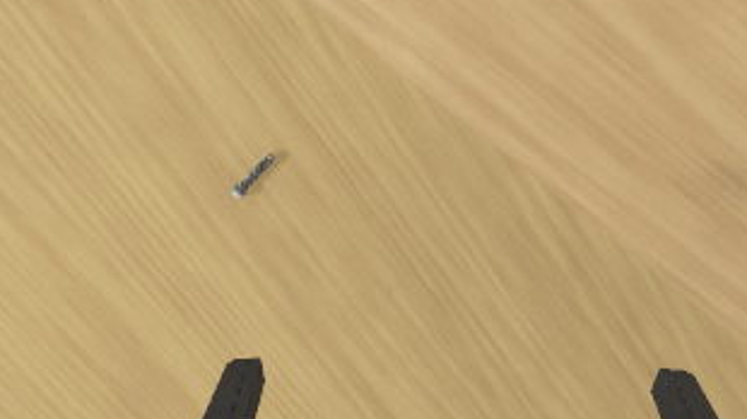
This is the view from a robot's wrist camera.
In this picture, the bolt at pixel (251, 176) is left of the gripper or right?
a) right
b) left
b)
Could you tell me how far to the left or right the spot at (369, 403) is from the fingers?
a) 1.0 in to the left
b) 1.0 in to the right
a)
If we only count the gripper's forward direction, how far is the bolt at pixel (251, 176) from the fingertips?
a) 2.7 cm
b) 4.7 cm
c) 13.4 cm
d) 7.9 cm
d)
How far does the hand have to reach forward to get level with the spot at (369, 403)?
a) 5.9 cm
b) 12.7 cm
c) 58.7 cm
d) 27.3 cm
a)
